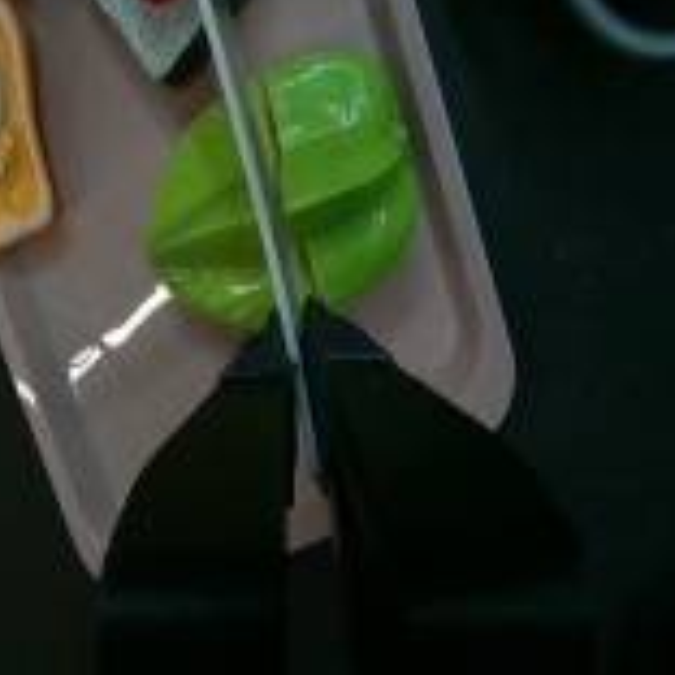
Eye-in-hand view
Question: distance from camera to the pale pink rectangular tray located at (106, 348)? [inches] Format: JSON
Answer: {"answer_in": 9.8}

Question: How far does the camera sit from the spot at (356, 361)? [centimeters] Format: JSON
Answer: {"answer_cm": 11.7}

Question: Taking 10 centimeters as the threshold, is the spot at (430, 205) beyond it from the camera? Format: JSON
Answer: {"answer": true}

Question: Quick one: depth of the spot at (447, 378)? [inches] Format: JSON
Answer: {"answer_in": 8.8}

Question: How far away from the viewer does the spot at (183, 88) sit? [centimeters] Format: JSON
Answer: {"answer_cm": 22.6}

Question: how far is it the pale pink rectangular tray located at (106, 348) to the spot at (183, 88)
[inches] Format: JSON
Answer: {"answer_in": 3.1}

